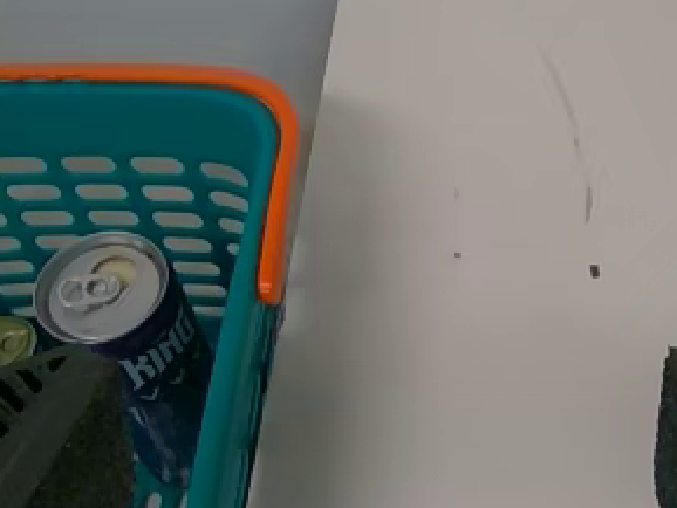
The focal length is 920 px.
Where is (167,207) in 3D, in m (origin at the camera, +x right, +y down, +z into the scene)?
(-0.082, -0.023, 0.462)

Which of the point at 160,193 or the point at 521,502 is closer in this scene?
the point at 521,502

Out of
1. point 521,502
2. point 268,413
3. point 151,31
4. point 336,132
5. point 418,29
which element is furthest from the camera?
point 151,31

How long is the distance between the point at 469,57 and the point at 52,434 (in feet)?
1.249

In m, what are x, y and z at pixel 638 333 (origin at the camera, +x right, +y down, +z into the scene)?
(0.120, 0.032, 0.354)

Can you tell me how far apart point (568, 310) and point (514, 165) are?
0.079 meters

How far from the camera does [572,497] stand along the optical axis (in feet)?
1.053

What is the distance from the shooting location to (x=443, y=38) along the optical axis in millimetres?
461

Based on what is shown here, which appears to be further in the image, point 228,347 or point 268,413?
point 268,413

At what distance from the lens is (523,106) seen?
1.410 feet

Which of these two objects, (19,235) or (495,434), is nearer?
(495,434)

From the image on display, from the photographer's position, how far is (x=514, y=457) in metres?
0.333

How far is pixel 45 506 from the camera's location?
0.097 m

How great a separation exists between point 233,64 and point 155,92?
208mm

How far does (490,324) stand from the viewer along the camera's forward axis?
366 mm

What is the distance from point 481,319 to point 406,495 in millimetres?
79

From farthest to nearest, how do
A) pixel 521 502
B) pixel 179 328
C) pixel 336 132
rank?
pixel 336 132 > pixel 179 328 > pixel 521 502

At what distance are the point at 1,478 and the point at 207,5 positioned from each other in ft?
1.677

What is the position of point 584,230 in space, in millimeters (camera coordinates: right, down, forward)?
(106, -10, 386)

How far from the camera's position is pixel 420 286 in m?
0.381

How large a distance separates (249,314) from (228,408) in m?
0.035

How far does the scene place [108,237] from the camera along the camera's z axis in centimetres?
40.0

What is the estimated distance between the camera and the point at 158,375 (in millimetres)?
391
